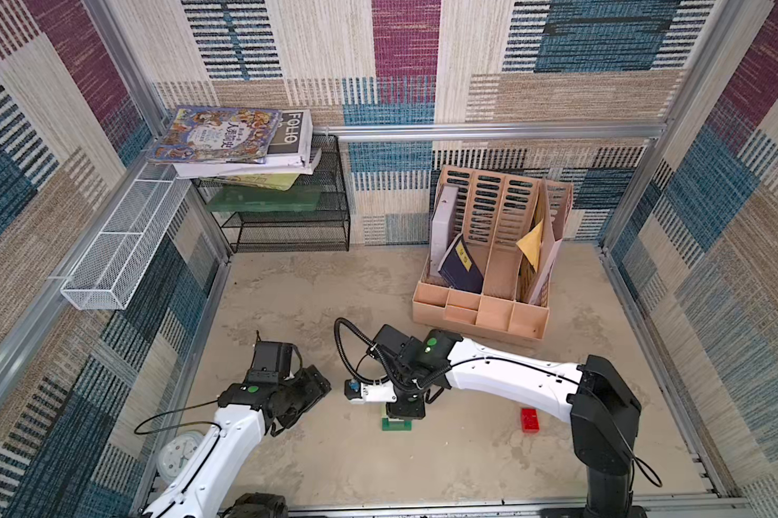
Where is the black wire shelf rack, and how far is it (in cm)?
(311, 210), 95.2 cm
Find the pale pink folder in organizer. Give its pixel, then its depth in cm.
(539, 295), 95.2 cm
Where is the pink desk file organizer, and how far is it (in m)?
(496, 240), 1.180 m
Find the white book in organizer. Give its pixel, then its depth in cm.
(443, 219), 99.2 cm
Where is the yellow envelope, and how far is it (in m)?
(530, 245), 0.880 m
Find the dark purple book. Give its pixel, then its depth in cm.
(459, 267), 104.3 cm
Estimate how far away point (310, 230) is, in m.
1.22
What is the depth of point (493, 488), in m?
0.81
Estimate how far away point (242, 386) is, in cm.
61.4
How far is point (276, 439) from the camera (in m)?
0.87
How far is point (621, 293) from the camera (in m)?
1.17
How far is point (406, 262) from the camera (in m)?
1.19
